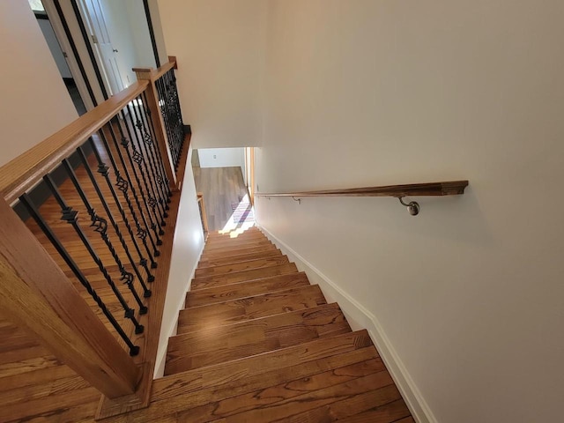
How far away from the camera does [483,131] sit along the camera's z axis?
2.04ft

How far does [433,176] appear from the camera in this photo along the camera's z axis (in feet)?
2.59

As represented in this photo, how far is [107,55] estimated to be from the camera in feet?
10.3

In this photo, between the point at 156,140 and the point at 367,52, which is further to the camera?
the point at 156,140

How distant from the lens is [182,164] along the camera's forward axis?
8.89ft

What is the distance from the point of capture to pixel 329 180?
62.6 inches

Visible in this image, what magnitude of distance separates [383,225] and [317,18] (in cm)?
136

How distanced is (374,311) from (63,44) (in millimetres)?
3995

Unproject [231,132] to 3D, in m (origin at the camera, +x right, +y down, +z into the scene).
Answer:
(-0.80, -1.24, 3.76)

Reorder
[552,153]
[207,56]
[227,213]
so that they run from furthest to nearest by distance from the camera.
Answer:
[227,213] → [207,56] → [552,153]

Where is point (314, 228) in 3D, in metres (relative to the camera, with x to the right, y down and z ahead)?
(0.27, 0.14, 2.00)

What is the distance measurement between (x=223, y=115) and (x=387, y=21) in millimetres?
3014

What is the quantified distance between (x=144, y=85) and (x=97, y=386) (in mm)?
1520

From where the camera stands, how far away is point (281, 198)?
3.12 metres

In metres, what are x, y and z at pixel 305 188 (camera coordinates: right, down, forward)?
(0.21, -0.21, 2.12)

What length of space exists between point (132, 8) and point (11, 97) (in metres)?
3.57

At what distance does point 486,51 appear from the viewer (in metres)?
0.60

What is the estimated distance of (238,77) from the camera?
10.8ft

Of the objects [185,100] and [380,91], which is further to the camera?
[185,100]

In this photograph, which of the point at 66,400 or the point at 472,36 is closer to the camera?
the point at 472,36

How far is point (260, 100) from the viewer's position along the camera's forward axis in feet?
11.6

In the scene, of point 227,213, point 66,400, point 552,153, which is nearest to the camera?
point 552,153

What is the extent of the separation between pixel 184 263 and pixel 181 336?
848 mm
